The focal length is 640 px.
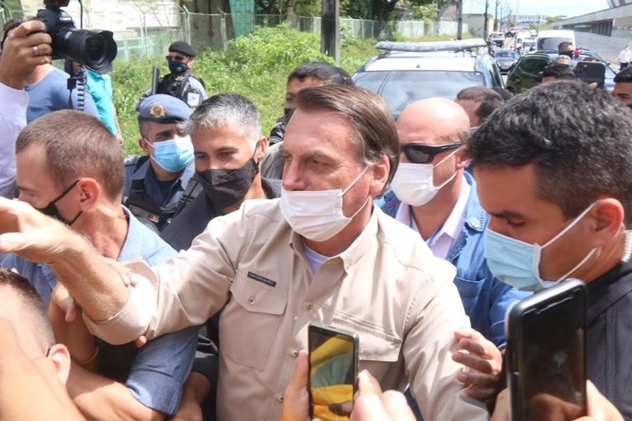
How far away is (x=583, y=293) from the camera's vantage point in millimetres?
1137

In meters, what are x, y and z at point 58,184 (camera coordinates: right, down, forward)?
(-0.94, -0.10, 2.32)

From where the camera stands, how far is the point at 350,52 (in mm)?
25875

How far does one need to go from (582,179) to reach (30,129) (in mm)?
1948

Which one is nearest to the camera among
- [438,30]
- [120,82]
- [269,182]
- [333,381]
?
[333,381]

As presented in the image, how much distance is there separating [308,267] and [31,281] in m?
1.04

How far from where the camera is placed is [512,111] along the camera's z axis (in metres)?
1.84

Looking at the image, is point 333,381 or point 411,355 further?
point 411,355

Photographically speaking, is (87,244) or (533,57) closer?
(87,244)

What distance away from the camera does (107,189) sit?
244 cm

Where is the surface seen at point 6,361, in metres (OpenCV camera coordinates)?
(-0.52, 0.26, 1.08)

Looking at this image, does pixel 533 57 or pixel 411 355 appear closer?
pixel 411 355

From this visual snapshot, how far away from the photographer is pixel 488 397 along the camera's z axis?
1589mm

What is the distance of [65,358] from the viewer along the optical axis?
159cm

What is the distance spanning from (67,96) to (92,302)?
9.12 feet

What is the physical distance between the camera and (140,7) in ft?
59.3

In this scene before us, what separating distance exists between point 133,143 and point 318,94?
796cm

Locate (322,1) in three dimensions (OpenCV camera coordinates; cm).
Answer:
(14, -441, 1345)

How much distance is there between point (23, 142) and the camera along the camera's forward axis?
2.38 metres

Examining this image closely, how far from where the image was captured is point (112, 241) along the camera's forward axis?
237cm

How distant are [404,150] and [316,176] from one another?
1.02m

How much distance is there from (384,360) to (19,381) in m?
1.04

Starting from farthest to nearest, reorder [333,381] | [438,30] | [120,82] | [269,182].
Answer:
[438,30]
[120,82]
[269,182]
[333,381]
